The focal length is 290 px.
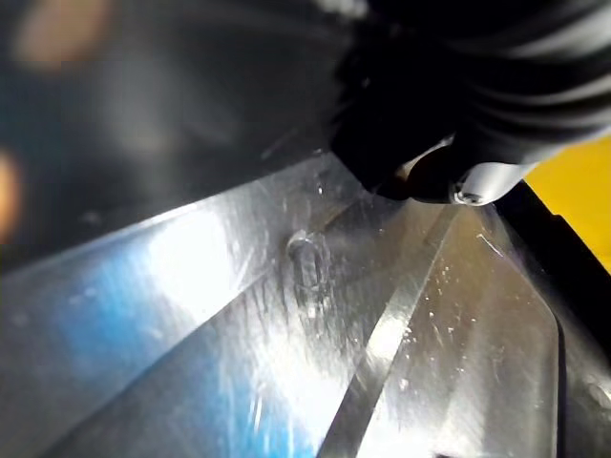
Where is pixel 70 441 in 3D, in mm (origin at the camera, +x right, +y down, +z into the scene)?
(-33, 28, 39)

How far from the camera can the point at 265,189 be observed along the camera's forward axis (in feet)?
0.217

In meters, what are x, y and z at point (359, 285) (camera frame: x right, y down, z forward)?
(0.013, 0.013, 0.078)

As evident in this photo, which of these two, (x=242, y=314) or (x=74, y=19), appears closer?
(x=74, y=19)

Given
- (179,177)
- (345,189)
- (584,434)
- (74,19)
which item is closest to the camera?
(74,19)

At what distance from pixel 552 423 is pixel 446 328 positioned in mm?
58

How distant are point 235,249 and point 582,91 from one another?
2.37 inches

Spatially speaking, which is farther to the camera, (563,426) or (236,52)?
(563,426)

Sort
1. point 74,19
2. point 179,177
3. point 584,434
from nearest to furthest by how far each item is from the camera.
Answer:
1. point 74,19
2. point 179,177
3. point 584,434

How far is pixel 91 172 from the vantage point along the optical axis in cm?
4.2

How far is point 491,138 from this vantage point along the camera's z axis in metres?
0.049

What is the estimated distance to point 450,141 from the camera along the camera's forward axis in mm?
63

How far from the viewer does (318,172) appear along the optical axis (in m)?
0.077

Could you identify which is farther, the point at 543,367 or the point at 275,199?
the point at 543,367

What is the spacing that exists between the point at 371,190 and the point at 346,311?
0.037m

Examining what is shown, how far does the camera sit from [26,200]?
0.126 ft

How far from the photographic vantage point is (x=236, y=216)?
0.199 ft

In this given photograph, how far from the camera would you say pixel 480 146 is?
5.0cm

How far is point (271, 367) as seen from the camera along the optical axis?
5.7 cm

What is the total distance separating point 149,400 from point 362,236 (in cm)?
6.1

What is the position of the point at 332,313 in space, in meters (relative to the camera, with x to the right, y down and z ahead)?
(0.005, 0.019, 0.071)

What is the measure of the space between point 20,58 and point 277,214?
0.147 feet
